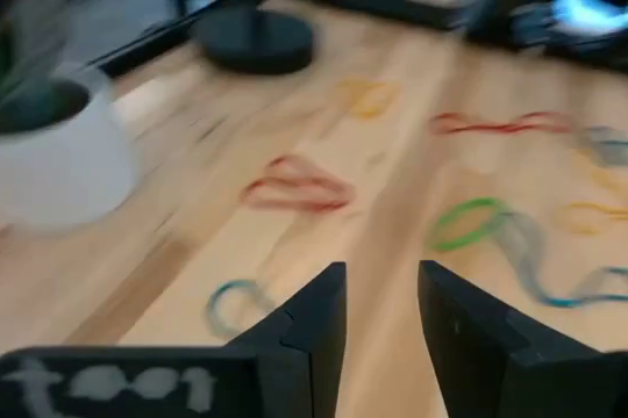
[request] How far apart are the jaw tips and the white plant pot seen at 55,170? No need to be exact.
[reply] ~23 centimetres.
